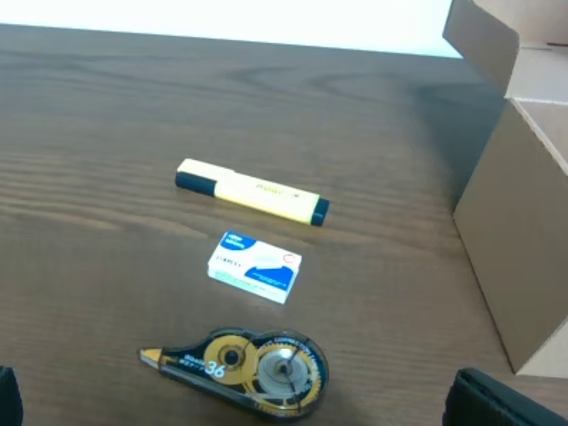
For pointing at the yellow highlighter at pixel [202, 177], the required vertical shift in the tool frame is down.
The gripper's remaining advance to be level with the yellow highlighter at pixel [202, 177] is 26.1 cm.
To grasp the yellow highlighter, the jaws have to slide left.
